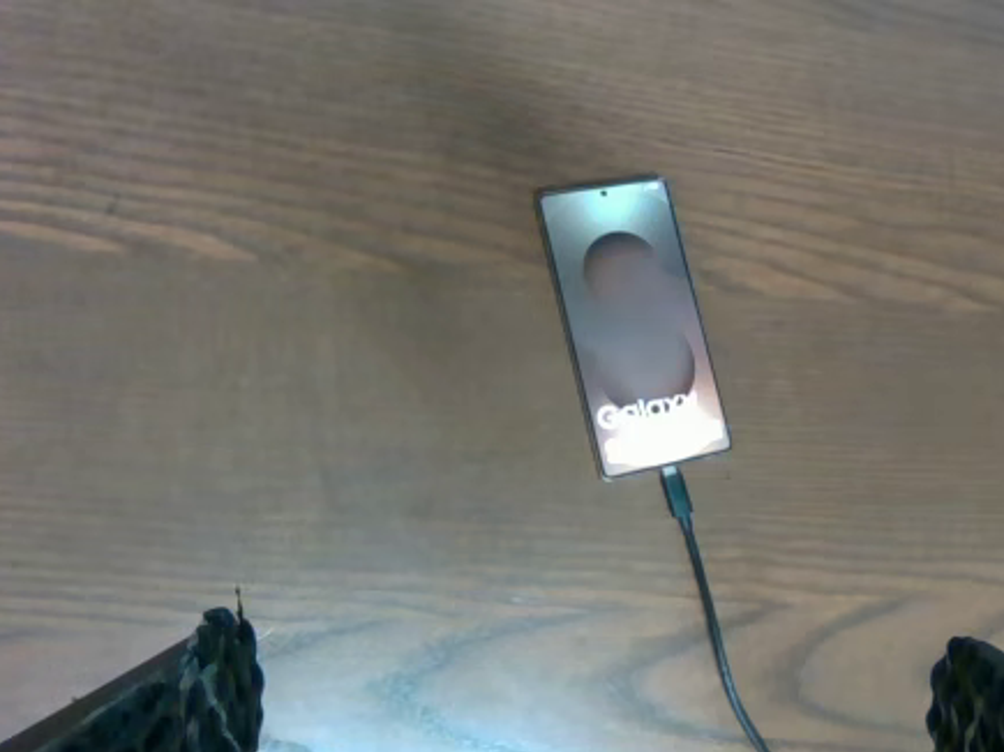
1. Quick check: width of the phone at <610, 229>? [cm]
7.6 centimetres.
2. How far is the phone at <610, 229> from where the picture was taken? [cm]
42.3 centimetres.
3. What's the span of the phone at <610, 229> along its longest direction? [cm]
16.1 centimetres.
